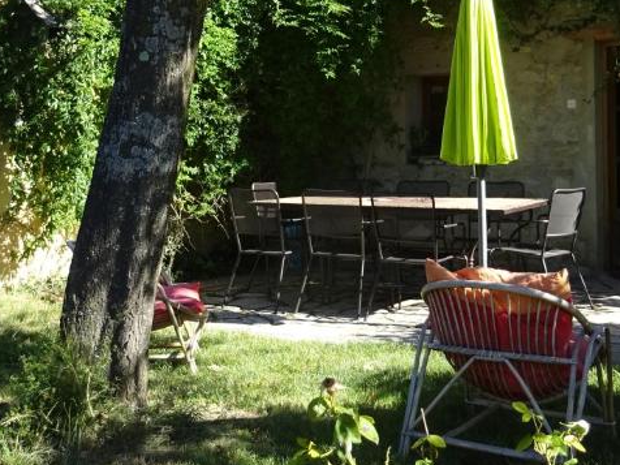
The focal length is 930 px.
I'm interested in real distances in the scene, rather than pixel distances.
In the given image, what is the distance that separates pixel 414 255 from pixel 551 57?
8.93 ft

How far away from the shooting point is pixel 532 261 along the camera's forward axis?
29.1 feet

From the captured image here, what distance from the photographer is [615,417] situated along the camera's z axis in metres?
4.34

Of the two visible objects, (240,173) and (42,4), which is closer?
(42,4)

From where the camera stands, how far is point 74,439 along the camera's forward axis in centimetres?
407

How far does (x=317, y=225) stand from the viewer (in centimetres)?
761

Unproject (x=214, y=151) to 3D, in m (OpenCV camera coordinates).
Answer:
(-0.91, -0.77, 8.80)

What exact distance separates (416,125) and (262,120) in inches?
74.8

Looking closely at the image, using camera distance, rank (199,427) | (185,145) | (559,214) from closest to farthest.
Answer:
(199,427) < (559,214) < (185,145)

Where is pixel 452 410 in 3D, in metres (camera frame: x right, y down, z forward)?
(0.68, 0.84, 4.58)

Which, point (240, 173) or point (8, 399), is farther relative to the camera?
point (240, 173)

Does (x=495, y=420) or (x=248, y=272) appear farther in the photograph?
(x=248, y=272)

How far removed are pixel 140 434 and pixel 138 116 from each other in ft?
4.68

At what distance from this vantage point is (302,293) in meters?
7.84

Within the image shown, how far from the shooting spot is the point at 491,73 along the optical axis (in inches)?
195

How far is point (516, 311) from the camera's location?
3.84 meters

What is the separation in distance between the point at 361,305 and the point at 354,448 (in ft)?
11.8

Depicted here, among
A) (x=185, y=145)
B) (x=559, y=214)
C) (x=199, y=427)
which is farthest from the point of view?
(x=185, y=145)

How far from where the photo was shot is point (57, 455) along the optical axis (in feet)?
13.0

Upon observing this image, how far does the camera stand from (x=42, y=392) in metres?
4.14

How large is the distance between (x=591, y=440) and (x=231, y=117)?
556cm

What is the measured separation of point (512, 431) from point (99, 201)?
2143 mm

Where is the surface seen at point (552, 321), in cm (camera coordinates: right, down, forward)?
(97, 35, 381)
